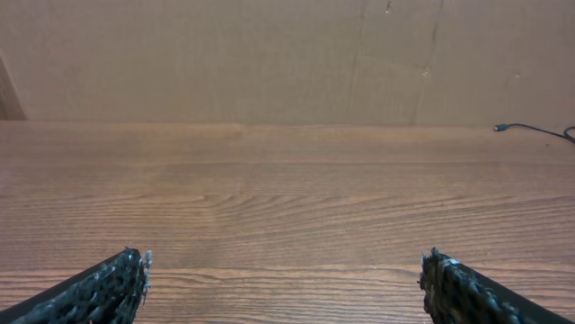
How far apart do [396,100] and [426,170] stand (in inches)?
7.82

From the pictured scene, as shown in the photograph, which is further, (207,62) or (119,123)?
(119,123)

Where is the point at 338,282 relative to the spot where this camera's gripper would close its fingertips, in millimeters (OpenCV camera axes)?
(49, 83, 190)

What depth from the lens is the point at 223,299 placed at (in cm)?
26.6

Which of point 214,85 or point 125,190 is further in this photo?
point 214,85

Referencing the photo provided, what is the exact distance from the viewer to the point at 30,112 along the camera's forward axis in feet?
1.942

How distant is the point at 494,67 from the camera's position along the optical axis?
1.924 feet

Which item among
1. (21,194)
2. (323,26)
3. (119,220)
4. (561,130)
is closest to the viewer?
(119,220)

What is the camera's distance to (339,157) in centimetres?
50.2

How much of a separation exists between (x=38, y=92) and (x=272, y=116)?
1.528 ft

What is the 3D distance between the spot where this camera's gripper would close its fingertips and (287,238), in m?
0.244

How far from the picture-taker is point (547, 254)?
0.324 metres

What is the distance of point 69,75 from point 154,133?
202mm

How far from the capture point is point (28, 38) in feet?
1.712

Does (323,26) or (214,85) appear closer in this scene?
(323,26)

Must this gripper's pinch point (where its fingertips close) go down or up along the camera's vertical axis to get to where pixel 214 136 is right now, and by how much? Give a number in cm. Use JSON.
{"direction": "up", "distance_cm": 8.3}

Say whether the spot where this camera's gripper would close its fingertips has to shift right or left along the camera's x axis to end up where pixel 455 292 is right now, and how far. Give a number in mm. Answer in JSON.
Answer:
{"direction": "right", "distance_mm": 48}

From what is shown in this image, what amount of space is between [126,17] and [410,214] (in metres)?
0.566

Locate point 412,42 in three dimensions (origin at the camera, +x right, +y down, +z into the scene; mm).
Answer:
(237, -229, 555)

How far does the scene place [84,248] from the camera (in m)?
0.309

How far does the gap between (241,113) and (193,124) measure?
100 millimetres

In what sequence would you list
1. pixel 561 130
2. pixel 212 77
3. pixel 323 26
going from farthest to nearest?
pixel 561 130 → pixel 212 77 → pixel 323 26

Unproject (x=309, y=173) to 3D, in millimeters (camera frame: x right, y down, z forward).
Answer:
(31, 17, 453)

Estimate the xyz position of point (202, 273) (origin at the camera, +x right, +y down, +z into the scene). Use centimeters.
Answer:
(-8.6, 11.0, 28.9)

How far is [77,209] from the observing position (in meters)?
0.363

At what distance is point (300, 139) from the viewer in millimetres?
552

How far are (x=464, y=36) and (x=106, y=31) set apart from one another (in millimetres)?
668
